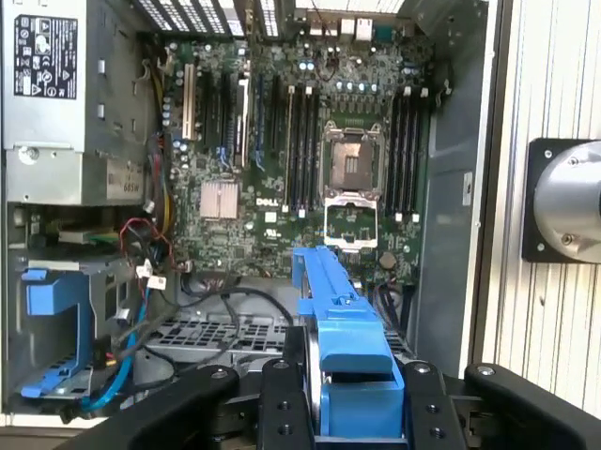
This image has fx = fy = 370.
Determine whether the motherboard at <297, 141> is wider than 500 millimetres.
No
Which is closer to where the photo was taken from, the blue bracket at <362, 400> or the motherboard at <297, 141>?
The blue bracket
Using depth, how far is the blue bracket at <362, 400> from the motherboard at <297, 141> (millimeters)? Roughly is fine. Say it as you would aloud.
Three hundred eighty-eight millimetres
